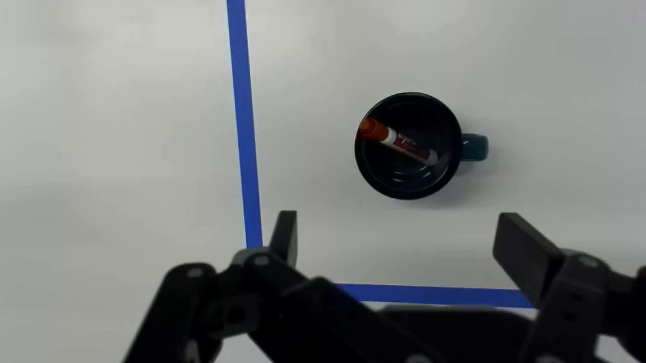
What is the depth separation between the whole marker near (400, 143) and the spot at (51, 100), the farther of the two?
(a) 159 mm (b) 94 mm
(a) 159 mm
ok so the spot at (308, 81) and the spot at (515, 217), which one is further away from the camera in this shot
(a) the spot at (515, 217) (b) the spot at (308, 81)
(b) the spot at (308, 81)
Report the point-to-point distance between the spot at (478, 298) and the whole marker near (400, 143).
(a) 237 mm (b) 517 mm
(a) 237 mm
